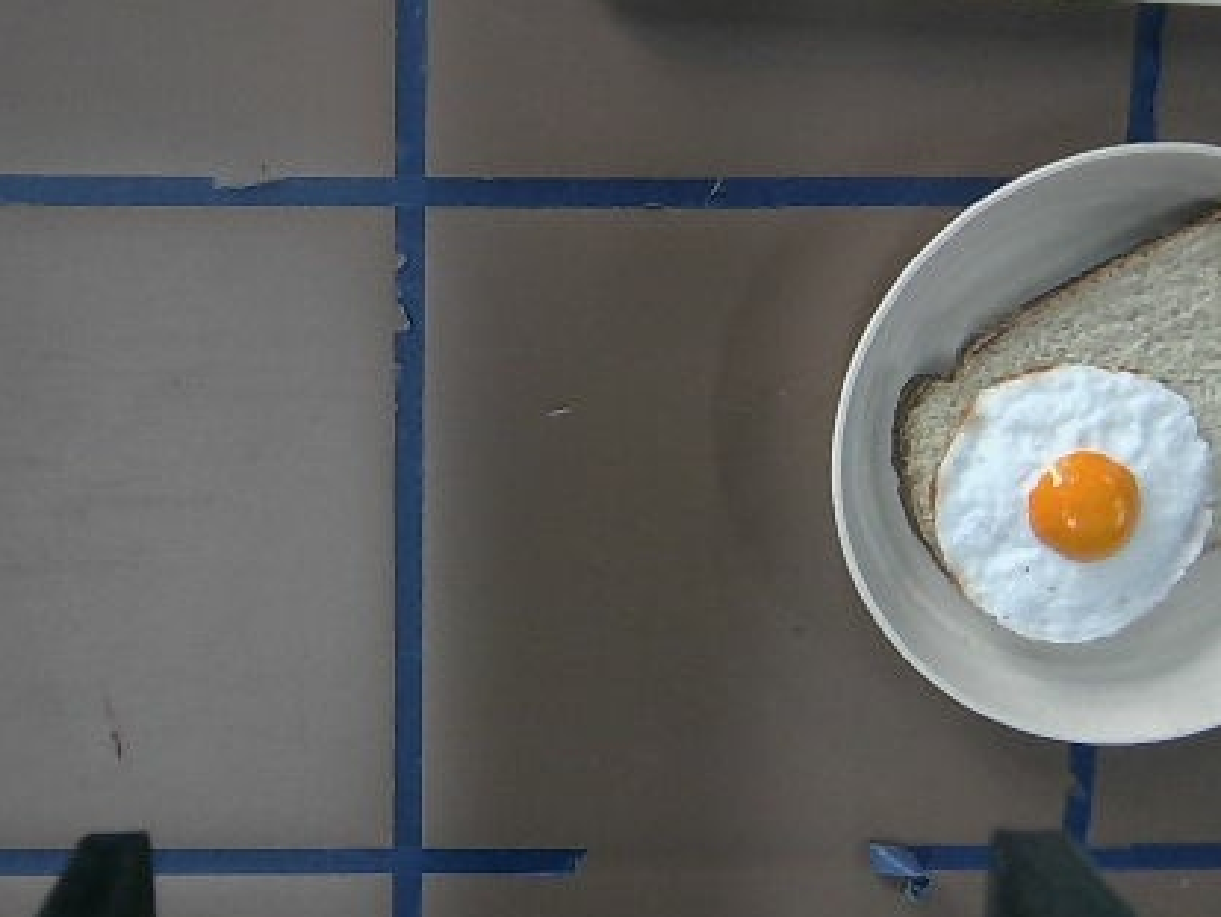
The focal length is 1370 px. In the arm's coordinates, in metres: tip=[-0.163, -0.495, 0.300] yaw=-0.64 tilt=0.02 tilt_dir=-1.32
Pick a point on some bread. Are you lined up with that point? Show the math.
Bread: pixel (1190, 311)
Where the gripper would land: (481, 432)
Error right in the picture ≈ 0.229 m
Error up in the picture ≈ 0.037 m
Picture right, in the arm's axes = (cos(yaw), sin(yaw)) = (cos(-0.64), sin(-0.64)) = (0.802, -0.597)
Picture up, in the arm's axes = (-sin(yaw), cos(yaw)) = (0.597, 0.802)
Move = error right × picture right + error up × picture up = 0.229 × (0.802, -0.597) + 0.037 × (0.597, 0.802) = (0.206, -0.107) m
New position = tip + move = (-0.163, -0.495) + (0.206, -0.107) = (0.043, -0.602) m
Length of the move = √(0.206² + (-0.107)²) = 0.232 m
Lined up (within 0.02 m)? 0.232 ≥ 0.02, so no
